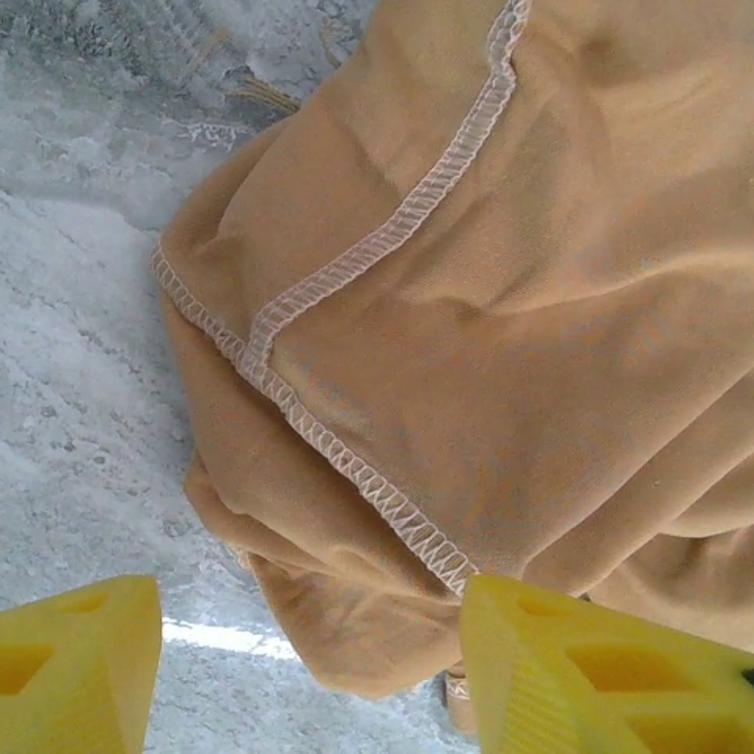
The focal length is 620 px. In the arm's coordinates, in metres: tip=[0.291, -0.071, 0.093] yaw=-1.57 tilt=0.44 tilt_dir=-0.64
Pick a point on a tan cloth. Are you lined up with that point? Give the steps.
Tan cloth: pixel (479, 302)
Where the gripper would land: (253, 515)
Offset right in the picture ≈ 0.046 m
Offset up in the picture ≈ 0.047 m
Picture right, in the arm's axes = (cos(yaw), sin(yaw)) = (cos(-1.57), sin(-1.57)) = (0.001, -1.000)
Picture up, in the arm's axes = (-sin(yaw), cos(yaw)) = (1.000, 0.001)
Move = offset right · picture right + offset up · picture up = 0.046 · (0.001, -1.000) + 0.047 · (1.000, 0.001) = (0.047, -0.046) m
Target = tip + move = (0.291, -0.071) + (0.047, -0.046) = (0.338, -0.117) m
Length of the move = √(0.047² + (-0.046)²) = 0.066 m
Lined up (within 0.02 m)? 0.066 ≥ 0.02, so no
